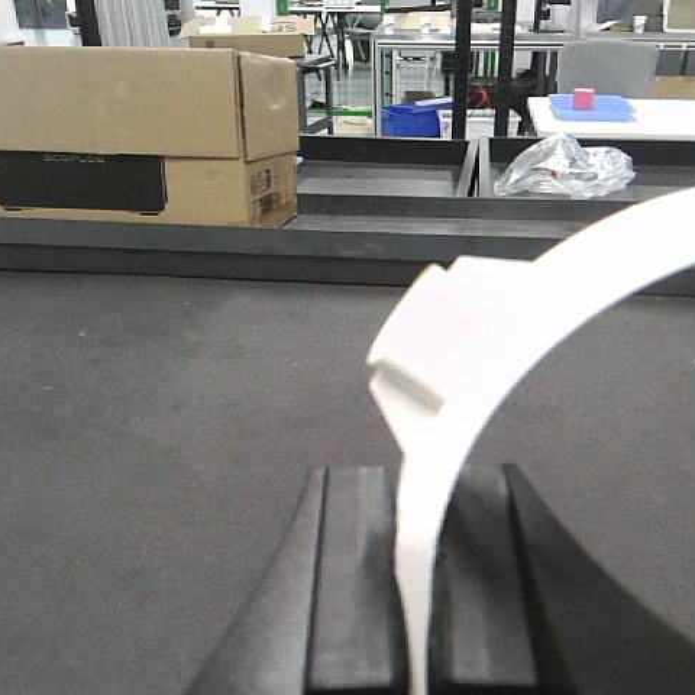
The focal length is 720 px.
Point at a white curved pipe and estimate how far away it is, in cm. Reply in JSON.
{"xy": [601, 261], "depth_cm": 8.9}
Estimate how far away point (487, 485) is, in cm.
10.1
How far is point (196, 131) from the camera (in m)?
0.894
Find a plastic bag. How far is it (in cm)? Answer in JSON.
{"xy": [565, 165], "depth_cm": 155.2}
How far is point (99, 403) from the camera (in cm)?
70.3
